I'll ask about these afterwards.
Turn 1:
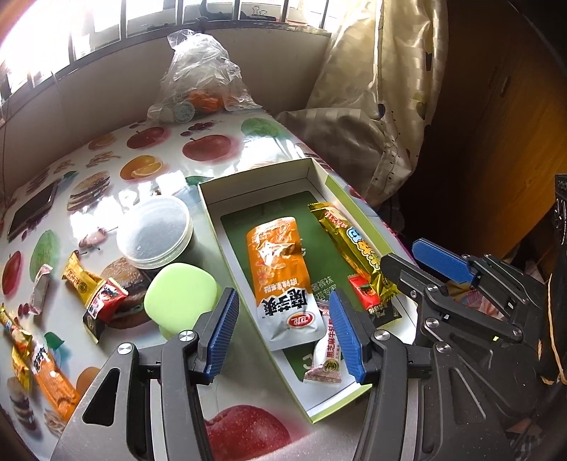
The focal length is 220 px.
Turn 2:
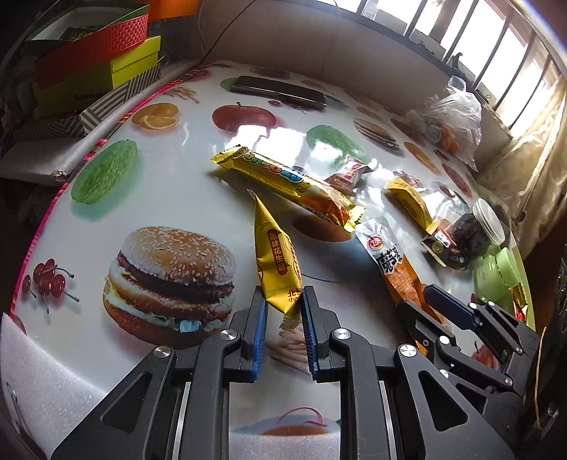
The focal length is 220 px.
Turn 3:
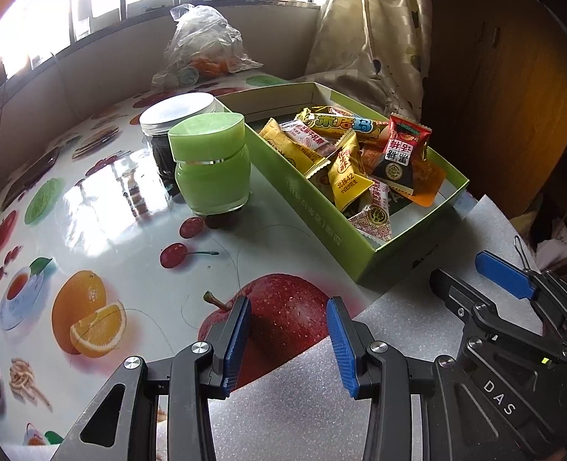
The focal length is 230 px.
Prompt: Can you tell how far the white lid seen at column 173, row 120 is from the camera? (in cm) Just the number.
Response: 15.0

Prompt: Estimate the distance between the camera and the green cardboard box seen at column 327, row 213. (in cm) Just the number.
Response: 13.3

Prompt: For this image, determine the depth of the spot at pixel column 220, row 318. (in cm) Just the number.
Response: 12.1

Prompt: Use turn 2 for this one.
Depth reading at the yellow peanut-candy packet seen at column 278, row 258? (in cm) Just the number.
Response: 11.2

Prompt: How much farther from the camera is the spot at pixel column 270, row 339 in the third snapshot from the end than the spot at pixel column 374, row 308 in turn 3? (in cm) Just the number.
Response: 4.8

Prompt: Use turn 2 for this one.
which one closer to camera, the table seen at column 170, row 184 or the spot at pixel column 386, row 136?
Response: table seen at column 170, row 184

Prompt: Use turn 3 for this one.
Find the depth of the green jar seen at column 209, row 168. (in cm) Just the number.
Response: 13.3

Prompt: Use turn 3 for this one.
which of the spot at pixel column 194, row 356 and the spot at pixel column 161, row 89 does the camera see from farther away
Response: spot at pixel column 161, row 89

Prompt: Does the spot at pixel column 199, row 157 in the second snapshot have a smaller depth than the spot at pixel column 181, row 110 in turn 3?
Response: Nope

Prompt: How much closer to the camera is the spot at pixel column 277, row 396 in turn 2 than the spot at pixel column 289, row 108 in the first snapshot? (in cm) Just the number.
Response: 50.0

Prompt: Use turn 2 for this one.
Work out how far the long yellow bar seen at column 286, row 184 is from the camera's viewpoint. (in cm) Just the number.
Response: 16.3

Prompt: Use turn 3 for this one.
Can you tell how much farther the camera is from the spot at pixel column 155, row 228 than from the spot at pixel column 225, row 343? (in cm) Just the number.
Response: 8.1

